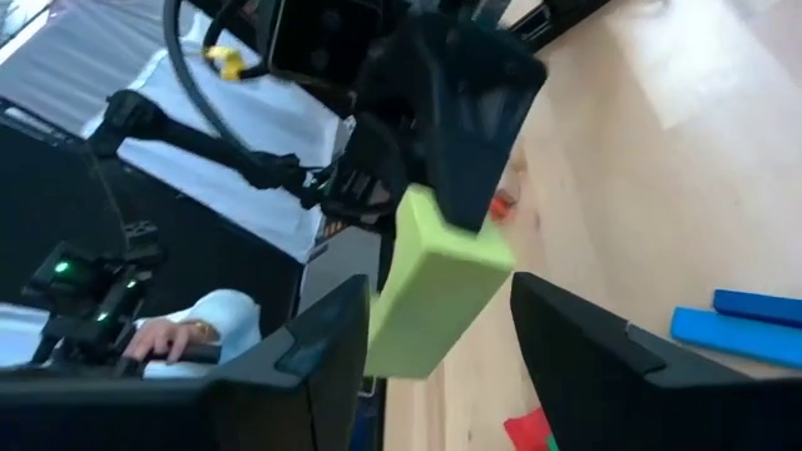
Shift the hand to face the short blue block near column 749, row 338: how much over and up or down? (Unit: centimetres) Count right and up as positive.
22.1, -11.0

From the fingertips, how far forward (along the gripper axis) is the short blue block near column 749, row 338? (Unit: centimetres)
12.7

Give the fingertip-relative position of the light green block near column 453, row 267, gripper frame. (Unit: centimetres) Positive means right and up and forward.
0.4, 0.6, 0.3

